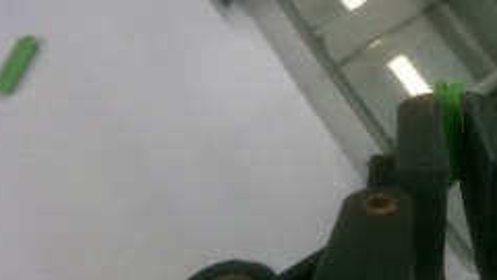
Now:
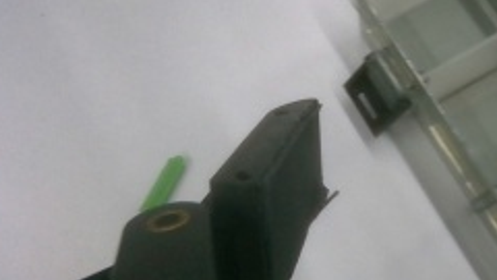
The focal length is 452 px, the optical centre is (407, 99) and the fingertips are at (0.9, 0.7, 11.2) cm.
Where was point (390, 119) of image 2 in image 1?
out of view
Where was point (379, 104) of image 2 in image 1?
out of view
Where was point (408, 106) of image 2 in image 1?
out of view
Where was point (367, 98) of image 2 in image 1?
out of view
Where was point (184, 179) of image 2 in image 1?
[37, 58]
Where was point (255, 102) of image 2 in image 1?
out of view
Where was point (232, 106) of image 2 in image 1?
out of view
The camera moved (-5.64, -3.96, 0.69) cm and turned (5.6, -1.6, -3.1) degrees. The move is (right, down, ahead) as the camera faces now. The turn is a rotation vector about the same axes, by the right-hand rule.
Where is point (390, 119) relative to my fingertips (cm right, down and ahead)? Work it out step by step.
Same point in image 1: out of view, so can't triangulate
Depth by eye ≈ 17.9 cm
Right of the camera = (x - centre x) · depth / focal length = (390 - 407) · 17.9 / 452 = -0.7 cm
Down from the camera = (y - centre y) · depth / focal length = (119 - 99) · 17.9 / 452 = 0.8 cm
From the fingertips = (right, down, depth) - fingertips = (-0.7, 0.8, 17.9) - (0.9, 0.7, 11.2) = (-1.6, 0.1, 6.7) cm
Between the fingers? no
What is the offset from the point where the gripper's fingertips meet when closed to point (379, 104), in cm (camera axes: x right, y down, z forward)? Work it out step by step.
Same point in image 1: out of view, so can't triangulate
Depth by eye ≈ 18.2 cm
Right of the camera = (x - centre x) · depth / focal length = (379 - 407) · 18.2 / 452 = -1.1 cm
Down from the camera = (y - centre y) · depth / focal length = (104 - 99) · 18.2 / 452 = 0.2 cm
From the fingertips = (right, down, depth) - fingertips = (-1.1, 0.2, 18.2) - (0.9, 0.7, 11.2) = (-2.0, -0.5, 7.0) cm
Between the fingers? no
